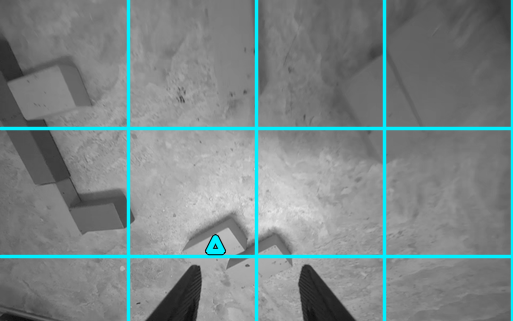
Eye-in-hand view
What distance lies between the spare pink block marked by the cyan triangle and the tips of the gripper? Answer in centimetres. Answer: 8.9
